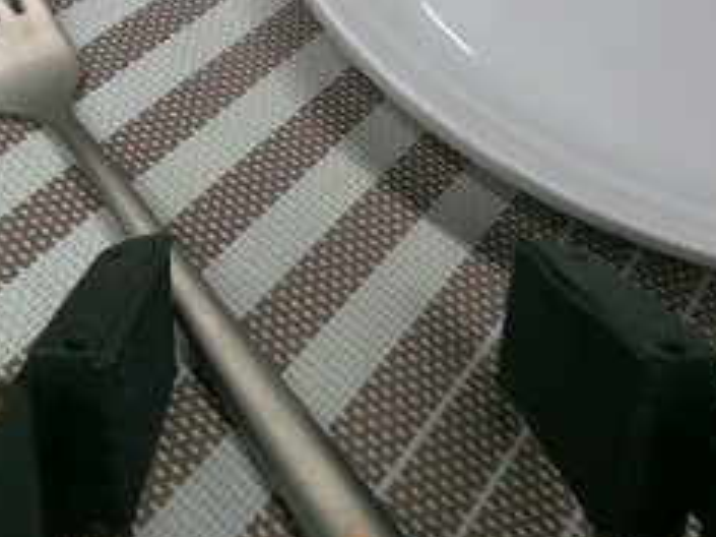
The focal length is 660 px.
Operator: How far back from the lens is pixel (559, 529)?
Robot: About 4 in
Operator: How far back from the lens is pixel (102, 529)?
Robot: About 3 in
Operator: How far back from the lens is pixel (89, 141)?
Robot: About 5 in
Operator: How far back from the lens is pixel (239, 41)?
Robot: About 6 in
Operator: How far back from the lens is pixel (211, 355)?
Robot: About 4 in
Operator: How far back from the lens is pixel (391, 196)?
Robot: About 5 in
